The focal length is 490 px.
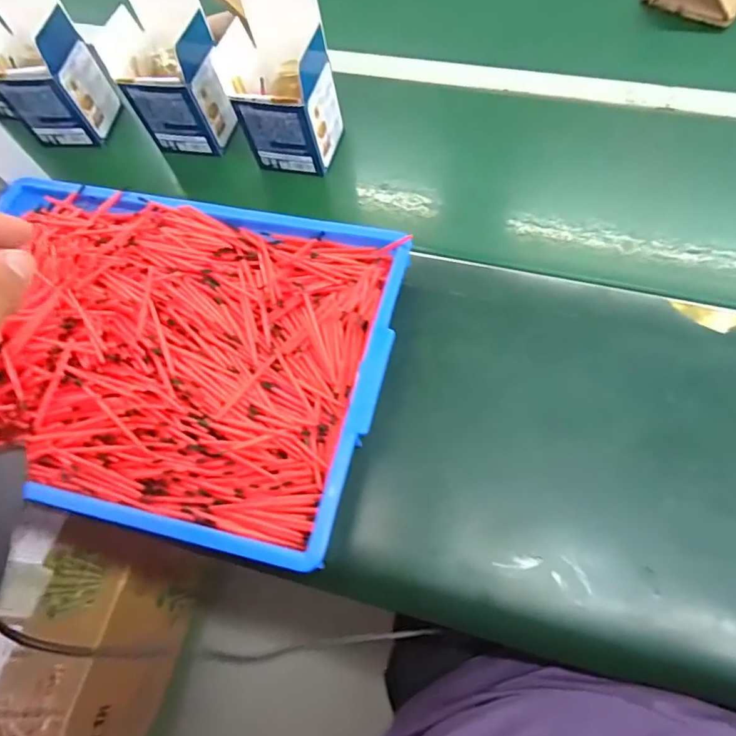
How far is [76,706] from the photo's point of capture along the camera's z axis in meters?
0.758

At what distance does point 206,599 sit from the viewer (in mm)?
1119

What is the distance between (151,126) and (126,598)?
2.232 feet

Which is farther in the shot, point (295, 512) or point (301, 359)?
point (301, 359)

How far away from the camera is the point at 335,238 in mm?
451

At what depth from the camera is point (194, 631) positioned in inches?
43.48

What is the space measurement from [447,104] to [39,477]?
0.736 m

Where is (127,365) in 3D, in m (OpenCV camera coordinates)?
(-0.191, -0.003, 0.410)

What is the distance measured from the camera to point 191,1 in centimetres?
49.8

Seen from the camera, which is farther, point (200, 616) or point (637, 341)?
point (200, 616)

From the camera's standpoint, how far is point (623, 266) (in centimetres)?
45.2

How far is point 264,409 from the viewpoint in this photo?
413 mm

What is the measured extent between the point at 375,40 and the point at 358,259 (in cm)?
52.2

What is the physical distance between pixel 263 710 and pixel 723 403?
1237 millimetres

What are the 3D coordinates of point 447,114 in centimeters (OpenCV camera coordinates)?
(13.3, -42.0, 78.2)

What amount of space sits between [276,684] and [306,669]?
7.7cm

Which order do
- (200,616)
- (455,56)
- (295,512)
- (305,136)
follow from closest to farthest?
(295,512)
(305,136)
(455,56)
(200,616)

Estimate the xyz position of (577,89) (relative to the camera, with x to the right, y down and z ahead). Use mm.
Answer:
(253, -335, 554)

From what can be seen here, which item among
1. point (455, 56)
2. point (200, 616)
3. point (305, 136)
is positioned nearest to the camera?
point (305, 136)

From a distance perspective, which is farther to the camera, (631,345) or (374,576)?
(631,345)

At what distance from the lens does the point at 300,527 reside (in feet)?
1.191

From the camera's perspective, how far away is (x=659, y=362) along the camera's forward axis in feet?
1.334
